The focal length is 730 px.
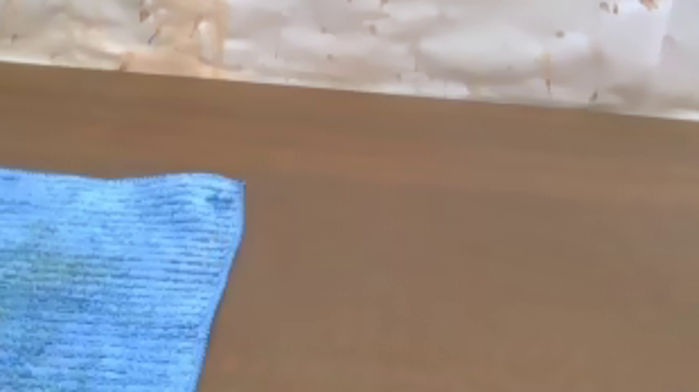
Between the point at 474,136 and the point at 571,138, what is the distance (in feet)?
0.256

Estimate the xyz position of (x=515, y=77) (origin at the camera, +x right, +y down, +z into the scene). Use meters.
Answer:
(0.139, -0.101, 0.627)

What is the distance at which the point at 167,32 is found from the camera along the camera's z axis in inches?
23.76

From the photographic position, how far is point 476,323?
382 millimetres

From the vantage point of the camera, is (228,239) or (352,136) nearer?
(228,239)

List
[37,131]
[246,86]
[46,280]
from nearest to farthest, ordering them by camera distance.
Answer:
[46,280], [37,131], [246,86]

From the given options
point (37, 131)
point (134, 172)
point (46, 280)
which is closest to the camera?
point (46, 280)

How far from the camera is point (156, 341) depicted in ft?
1.121

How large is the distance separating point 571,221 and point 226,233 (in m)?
0.218

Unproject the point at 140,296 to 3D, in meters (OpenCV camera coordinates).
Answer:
(-0.106, 0.051, 0.367)

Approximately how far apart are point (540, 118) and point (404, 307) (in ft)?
0.915

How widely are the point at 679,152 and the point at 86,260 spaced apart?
44.5 centimetres

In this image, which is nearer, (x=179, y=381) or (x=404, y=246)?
(x=179, y=381)

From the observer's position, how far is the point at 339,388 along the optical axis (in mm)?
333

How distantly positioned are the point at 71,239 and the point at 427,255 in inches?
7.96

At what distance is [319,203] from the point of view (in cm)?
46.1

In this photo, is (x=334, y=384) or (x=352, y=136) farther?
(x=352, y=136)

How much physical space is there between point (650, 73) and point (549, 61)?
86 mm

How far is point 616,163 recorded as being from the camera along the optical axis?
0.549m

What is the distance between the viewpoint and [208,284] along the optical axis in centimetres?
38.1

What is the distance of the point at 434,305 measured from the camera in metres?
0.391

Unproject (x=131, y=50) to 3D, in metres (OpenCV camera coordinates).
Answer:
(-0.187, -0.124, 0.610)

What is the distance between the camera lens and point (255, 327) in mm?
360
